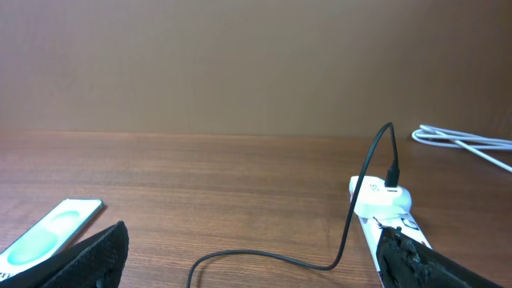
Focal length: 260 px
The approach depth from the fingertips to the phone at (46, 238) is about 182mm.
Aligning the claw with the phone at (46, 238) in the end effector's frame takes 274mm to the left and 184mm down.
